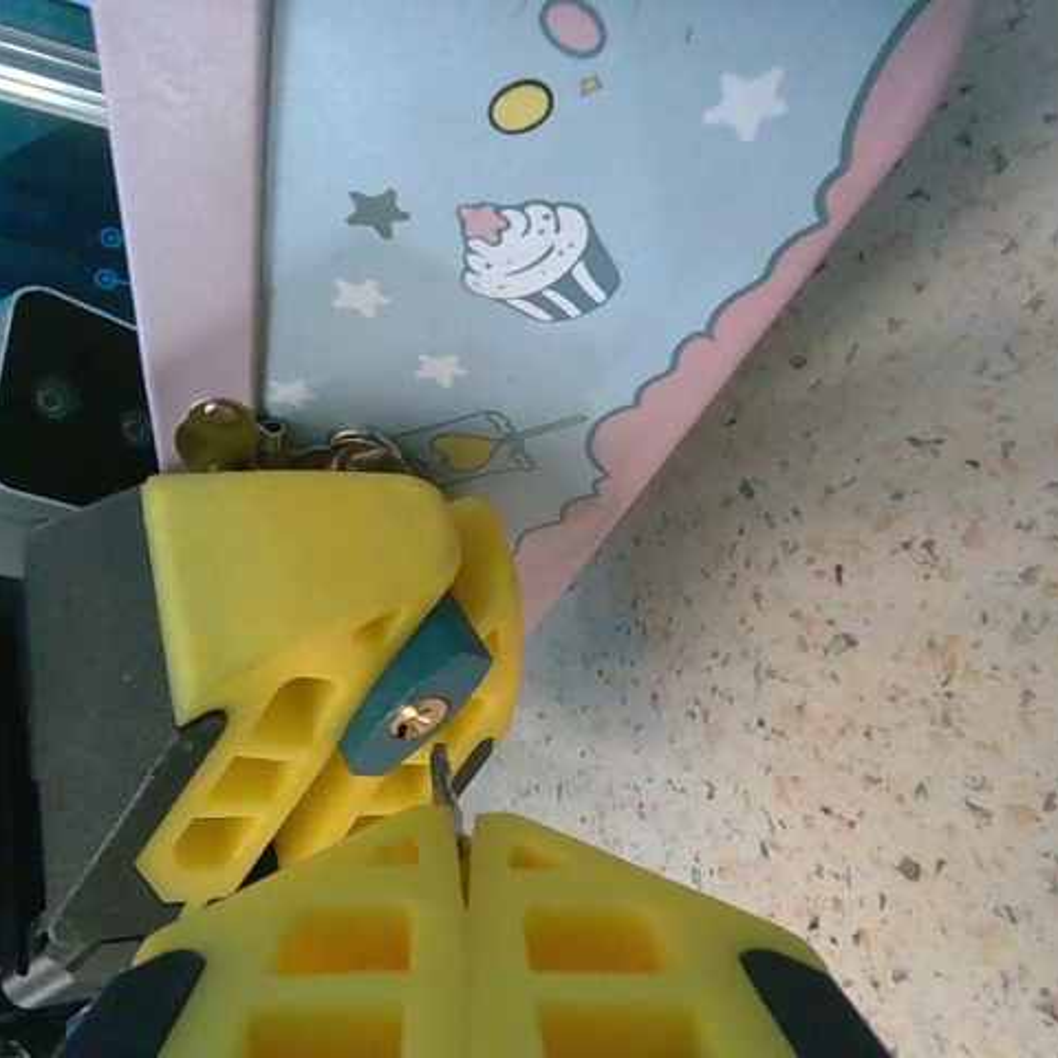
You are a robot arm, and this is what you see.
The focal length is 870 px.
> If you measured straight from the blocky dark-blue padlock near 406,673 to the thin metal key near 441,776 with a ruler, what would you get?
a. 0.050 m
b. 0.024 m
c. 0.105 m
b
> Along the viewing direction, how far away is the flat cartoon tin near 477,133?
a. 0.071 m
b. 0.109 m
a
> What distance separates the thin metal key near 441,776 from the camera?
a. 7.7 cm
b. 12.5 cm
b
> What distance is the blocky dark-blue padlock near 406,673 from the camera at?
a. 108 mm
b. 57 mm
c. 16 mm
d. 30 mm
a
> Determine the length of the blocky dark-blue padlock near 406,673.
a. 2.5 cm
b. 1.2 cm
a
